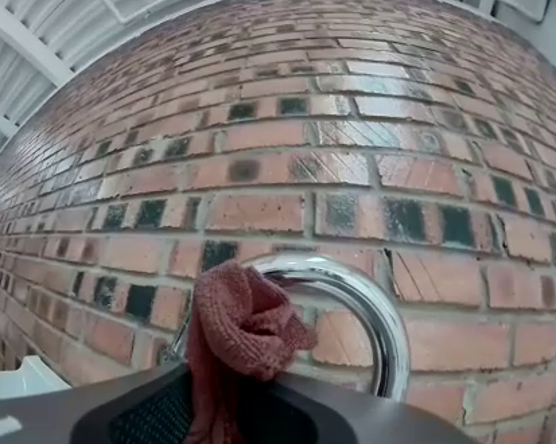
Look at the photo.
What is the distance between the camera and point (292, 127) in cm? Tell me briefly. Maybe 28.6 cm.
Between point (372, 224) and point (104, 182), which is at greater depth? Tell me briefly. Point (104, 182) is further away.
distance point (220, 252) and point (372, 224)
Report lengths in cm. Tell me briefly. Somewhere around 16.5 cm.
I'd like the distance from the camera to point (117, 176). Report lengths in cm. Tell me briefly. I'd estimate 29.7 cm.
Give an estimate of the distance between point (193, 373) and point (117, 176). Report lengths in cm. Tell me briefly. I'd say 36.9 cm.
